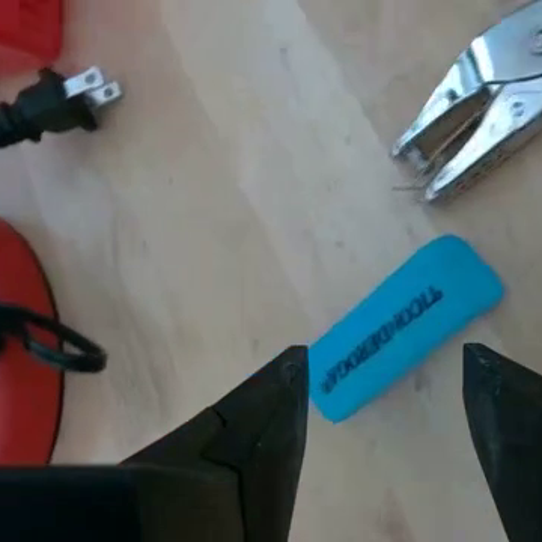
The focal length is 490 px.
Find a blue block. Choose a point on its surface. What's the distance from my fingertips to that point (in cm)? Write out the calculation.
Where the fingertips would meet: pixel (381, 362), depth ≈ 11.0 cm
Blue block: pixel (401, 325), depth ≈ 12.6 cm
Forward = object depth − fingertip depth = 12.6 − 11.0 = 1.6 cm
Right of the fingertips ≈ 0.7 cm
Down from the fingertips ≈ -0.6 cm
Total distance = √(forward² + right² + down²) = √(1.6² + 0.7² + (-0.6)²) = 1.8 cm
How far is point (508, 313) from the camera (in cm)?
12.2
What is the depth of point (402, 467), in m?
0.135
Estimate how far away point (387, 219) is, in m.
0.135
